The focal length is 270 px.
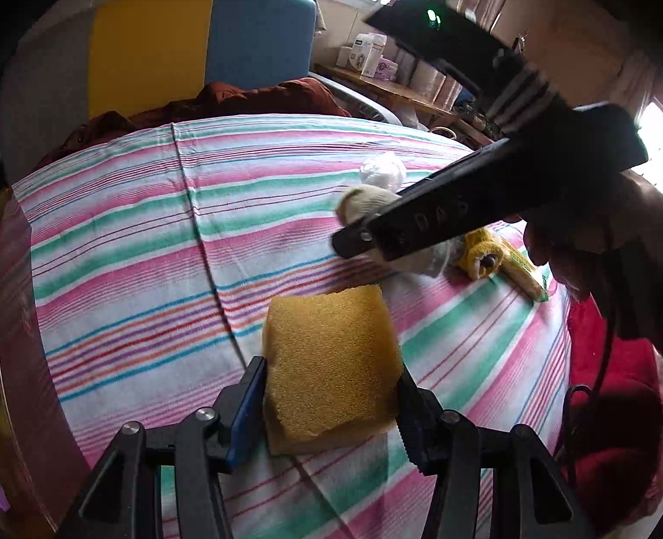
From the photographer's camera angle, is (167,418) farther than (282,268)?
No

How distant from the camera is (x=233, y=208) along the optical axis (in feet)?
0.634

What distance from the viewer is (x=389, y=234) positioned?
90 mm

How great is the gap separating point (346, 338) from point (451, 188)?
6.8cm

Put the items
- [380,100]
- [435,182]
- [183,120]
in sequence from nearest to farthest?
[435,182]
[183,120]
[380,100]

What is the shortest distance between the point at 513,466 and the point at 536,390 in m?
0.177

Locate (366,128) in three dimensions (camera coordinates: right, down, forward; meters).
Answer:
(0.063, -0.254, 0.423)

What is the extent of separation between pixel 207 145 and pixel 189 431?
0.942ft

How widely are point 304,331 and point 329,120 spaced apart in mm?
404

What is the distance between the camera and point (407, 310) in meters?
0.175

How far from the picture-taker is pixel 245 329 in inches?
5.23

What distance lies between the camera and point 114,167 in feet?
0.634

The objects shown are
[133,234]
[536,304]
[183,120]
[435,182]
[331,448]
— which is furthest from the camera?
[183,120]

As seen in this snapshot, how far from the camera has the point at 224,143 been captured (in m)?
0.262

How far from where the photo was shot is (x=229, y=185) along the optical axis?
0.700 feet

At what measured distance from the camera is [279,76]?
72.0 cm

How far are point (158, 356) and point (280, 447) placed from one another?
7.6 centimetres

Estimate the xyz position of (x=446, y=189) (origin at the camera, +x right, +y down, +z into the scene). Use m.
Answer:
(0.034, -0.025, 0.072)

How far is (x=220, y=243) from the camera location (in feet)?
0.549

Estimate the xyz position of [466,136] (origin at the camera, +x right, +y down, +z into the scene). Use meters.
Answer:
(0.896, -0.913, 1.442)

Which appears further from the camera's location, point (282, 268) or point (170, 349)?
point (282, 268)

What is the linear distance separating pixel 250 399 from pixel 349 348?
0.043 metres

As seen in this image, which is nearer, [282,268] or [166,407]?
[166,407]
